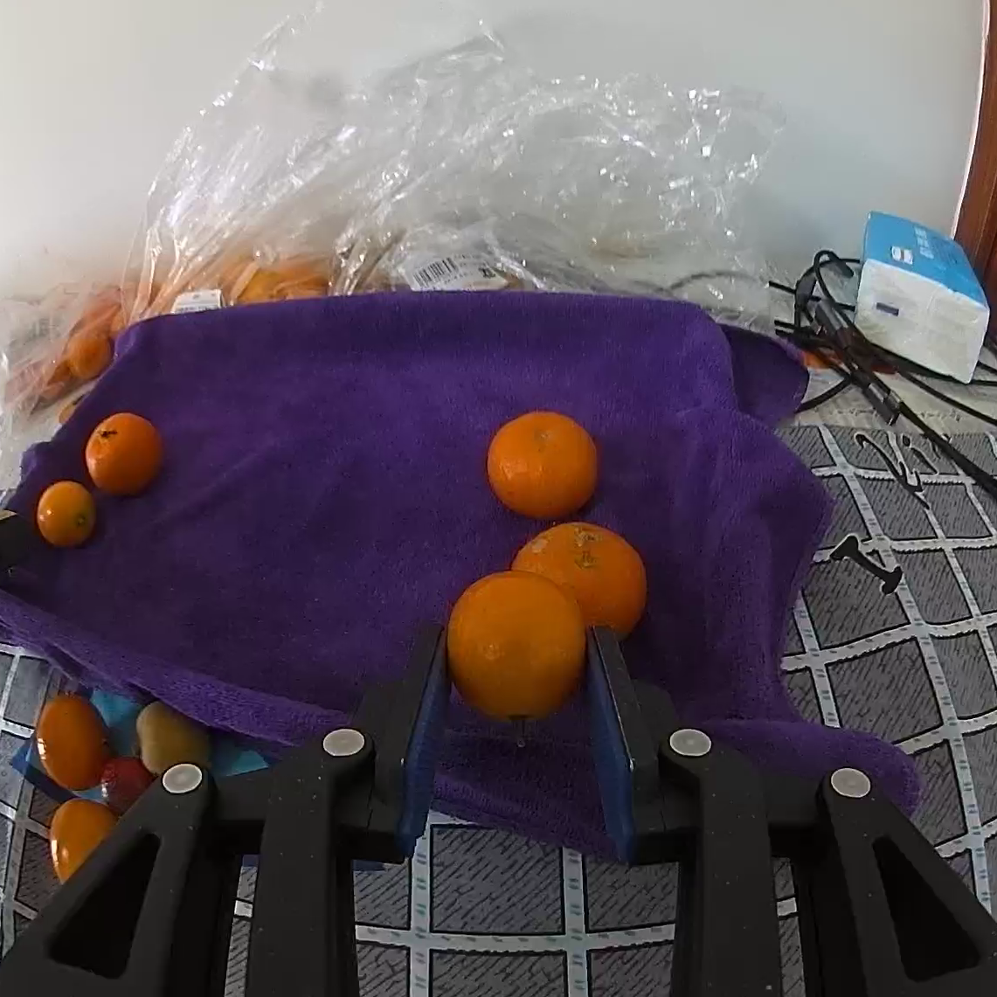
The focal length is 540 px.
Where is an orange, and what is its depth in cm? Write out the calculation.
Pixel: (513, 628)
Endpoints: (516, 571), (516, 717)
Span in the image = 717 - 571 = 146 px
Real span ≈ 3.0 cm
Depth = focal length × real span / span in the image = 540 × 3.0 / 146 = 11.1 cm
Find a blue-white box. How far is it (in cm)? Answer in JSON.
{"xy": [921, 301], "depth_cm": 23.3}
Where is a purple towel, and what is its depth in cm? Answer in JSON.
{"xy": [319, 514], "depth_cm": 20.4}
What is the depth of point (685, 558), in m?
0.18
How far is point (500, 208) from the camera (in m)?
0.28
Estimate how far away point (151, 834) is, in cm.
4.9
